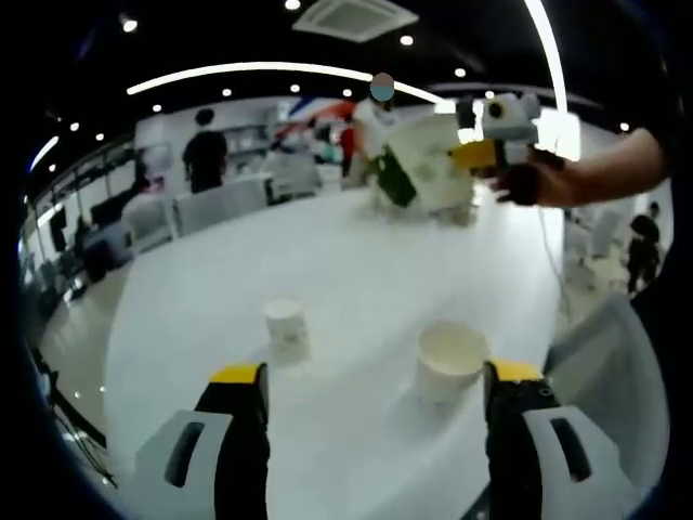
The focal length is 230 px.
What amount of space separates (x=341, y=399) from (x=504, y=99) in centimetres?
42.7

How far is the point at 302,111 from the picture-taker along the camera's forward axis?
13.903 feet

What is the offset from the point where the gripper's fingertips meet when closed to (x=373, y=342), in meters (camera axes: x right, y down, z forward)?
(0.006, 0.067, 0.217)

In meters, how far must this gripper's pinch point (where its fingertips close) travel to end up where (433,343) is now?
0.11

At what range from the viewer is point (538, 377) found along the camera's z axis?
0.08 m

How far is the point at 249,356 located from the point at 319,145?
4603 millimetres

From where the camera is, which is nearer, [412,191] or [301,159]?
[412,191]

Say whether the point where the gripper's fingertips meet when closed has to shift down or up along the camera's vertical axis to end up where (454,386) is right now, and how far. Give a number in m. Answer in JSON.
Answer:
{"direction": "down", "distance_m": 0.062}

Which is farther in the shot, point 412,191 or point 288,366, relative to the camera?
point 412,191

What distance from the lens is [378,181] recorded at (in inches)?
33.02

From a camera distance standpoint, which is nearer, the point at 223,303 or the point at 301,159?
the point at 223,303

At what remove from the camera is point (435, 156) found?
17.1cm

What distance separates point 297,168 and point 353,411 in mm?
2580

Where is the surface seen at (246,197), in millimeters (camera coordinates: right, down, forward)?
(-616, -339, 987)

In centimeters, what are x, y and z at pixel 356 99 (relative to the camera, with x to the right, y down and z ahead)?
(-36.2, -431.4, 481.5)

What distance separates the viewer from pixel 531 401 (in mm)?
63

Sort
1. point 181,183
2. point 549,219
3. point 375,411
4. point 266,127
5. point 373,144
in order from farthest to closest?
point 266,127 → point 181,183 → point 373,144 → point 549,219 → point 375,411

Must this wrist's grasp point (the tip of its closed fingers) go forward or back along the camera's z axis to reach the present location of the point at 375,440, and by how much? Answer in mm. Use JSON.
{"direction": "forward", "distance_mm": 80}

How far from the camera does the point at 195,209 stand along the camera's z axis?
82.0 cm

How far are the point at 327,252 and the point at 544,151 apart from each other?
0.54 metres

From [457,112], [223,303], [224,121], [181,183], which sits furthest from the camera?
[224,121]

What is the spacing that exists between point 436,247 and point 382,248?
0.514 feet

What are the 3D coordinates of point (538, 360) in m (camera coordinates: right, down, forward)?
(0.272, 0.152, 0.277)

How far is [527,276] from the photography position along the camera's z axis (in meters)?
0.50

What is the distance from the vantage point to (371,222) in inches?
32.46

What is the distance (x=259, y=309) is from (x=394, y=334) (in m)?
0.26

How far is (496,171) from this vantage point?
24.0cm
